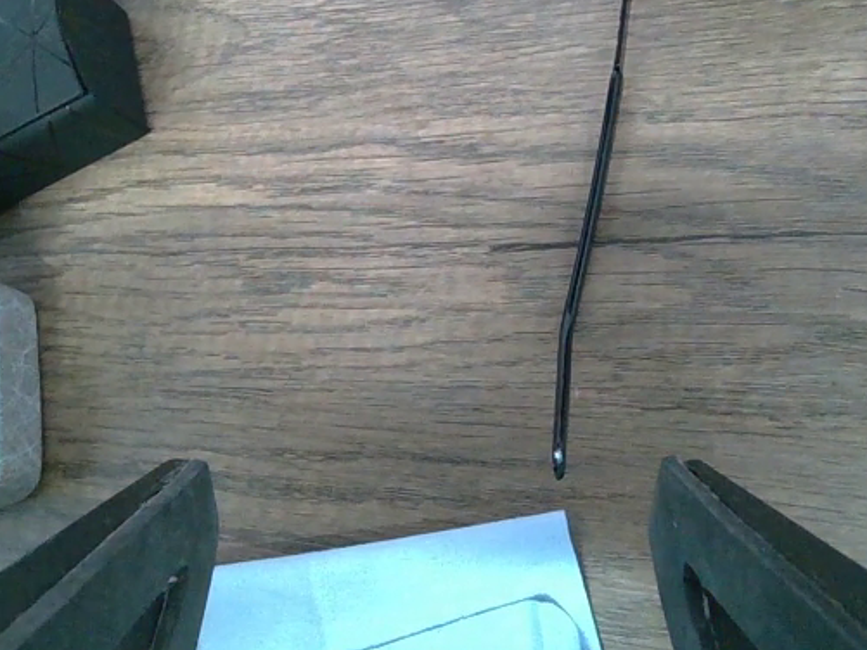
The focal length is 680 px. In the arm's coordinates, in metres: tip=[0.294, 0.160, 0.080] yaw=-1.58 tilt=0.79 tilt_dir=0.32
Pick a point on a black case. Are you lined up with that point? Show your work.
Black case: pixel (19, 94)
Going straight down, the gripper lands at: (522, 487)
Gap right in the picture ≈ -0.138 m
Gap up in the picture ≈ 0.108 m
Picture right, in the arm's axes = (cos(yaw), sin(yaw)) = (cos(-1.58), sin(-1.58)) = (-0.009, -1.000)
Picture up, in the arm's axes = (-sin(yaw), cos(yaw)) = (1.000, -0.009)
Move = gap right × picture right + gap up × picture up = -0.138 × (-0.009, -1.000) + 0.108 × (1.000, -0.009) = (0.109, 0.137) m
Target = tip + move = (0.294, 0.160) + (0.109, 0.137) = (0.403, 0.297) m
Distance to move = √(0.109² + 0.137²) = 0.175 m
Lined up (within 0.02 m)? 0.175 ≥ 0.02, so no
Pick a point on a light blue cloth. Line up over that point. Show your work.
Light blue cloth: pixel (488, 595)
Going straight down, the gripper lands at: (522, 487)
Gap right in the picture ≈ -0.009 m
Gap up in the picture ≈ -0.023 m
Picture right, in the arm's axes = (cos(yaw), sin(yaw)) = (cos(-1.58), sin(-1.58)) = (-0.009, -1.000)
Picture up, in the arm's axes = (-sin(yaw), cos(yaw)) = (1.000, -0.009)
Move = gap right × picture right + gap up × picture up = -0.009 × (-0.009, -1.000) + (-0.023) × (1.000, -0.009) = (-0.023, 0.009) m
Target = tip + move = (0.294, 0.160) + (-0.023, 0.009) = (0.271, 0.169) m
Distance to move = √((-0.023)² + 0.009²) = 0.025 m
Lined up already (within 0.02 m)? 0.025 ≥ 0.02, so no
